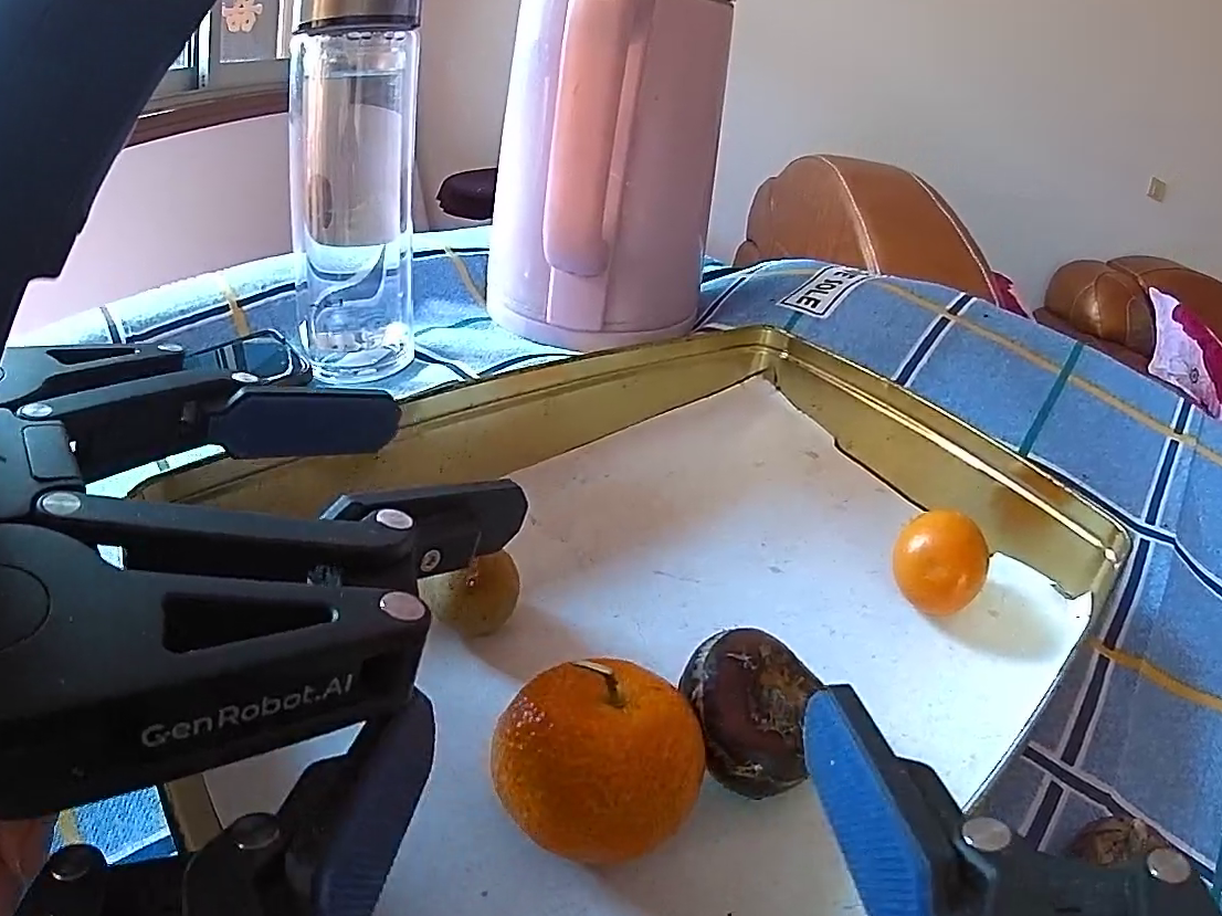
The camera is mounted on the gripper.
Is the orange @ (598, 747) thinner than 2.1 cm in width? Answer in JSON.
Answer:
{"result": false}
On the screen, which way vertically is the orange @ (598, 747) from the small yellow-brown round fruit @ (475, 602)? Up or down? Answer in JSON.
Answer:
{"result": "down"}
Does sliding the orange @ (598, 747) across to the small yellow-brown round fruit @ (475, 602) bring it closer to the camera or take it farther from the camera? Answer in JSON.
Answer:
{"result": "farther"}
